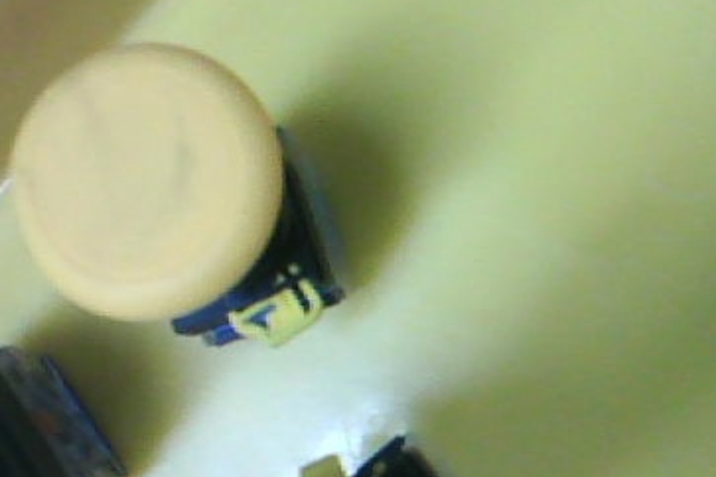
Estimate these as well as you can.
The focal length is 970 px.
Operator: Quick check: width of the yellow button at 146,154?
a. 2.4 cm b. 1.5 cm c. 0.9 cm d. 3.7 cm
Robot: d
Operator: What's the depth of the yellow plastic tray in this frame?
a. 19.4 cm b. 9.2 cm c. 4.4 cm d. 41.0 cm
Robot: a
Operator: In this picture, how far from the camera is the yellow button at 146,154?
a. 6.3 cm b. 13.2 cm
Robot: b
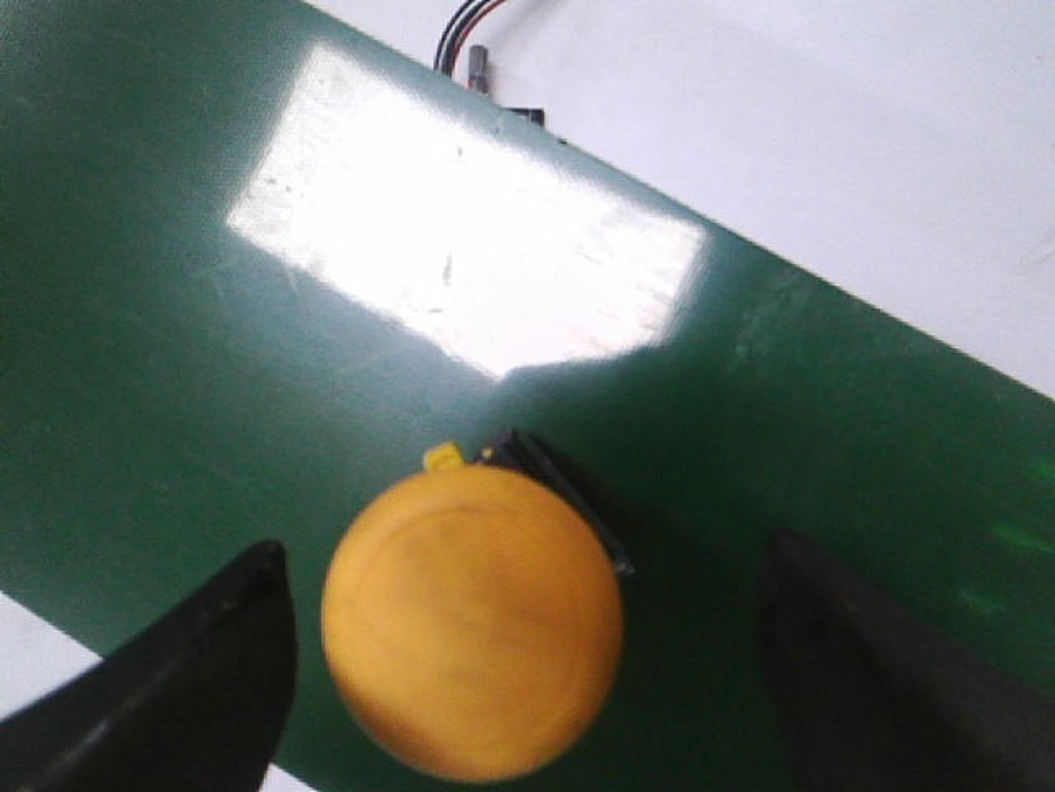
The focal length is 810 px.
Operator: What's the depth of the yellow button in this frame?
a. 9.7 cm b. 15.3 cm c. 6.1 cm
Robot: a
